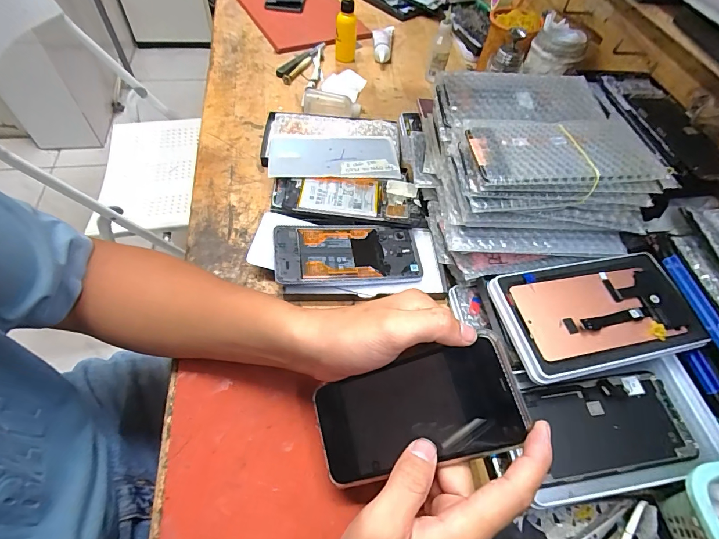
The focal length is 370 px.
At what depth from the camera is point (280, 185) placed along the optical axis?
46.5 cm

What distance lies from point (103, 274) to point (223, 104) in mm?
344

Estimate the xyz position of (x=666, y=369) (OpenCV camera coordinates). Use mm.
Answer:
(281, 92, 341)

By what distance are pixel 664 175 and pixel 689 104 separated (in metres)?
0.165

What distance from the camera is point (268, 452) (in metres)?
0.309

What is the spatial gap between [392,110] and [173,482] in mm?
558

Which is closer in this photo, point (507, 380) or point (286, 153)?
point (507, 380)

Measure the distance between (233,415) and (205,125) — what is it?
15.91 inches

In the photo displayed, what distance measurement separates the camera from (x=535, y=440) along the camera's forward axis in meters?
0.226

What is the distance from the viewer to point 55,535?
29.0cm

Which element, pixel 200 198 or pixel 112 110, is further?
pixel 112 110

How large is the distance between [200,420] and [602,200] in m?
0.409

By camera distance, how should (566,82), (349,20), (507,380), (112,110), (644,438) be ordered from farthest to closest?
(112,110) > (349,20) > (566,82) > (644,438) > (507,380)

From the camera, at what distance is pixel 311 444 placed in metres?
0.317

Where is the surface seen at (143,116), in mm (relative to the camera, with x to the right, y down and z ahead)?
(-530, -375, 914)

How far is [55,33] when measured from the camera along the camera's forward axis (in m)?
1.169

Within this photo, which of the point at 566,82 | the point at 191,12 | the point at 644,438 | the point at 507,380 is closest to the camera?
the point at 507,380

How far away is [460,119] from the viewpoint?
37.2cm

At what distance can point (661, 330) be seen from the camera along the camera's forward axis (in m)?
0.329

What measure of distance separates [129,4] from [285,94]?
1410mm

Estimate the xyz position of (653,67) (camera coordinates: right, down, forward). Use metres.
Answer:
(0.359, -0.247, 0.455)

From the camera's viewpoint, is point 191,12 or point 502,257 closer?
point 502,257

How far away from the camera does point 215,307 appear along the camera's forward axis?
11.81 inches
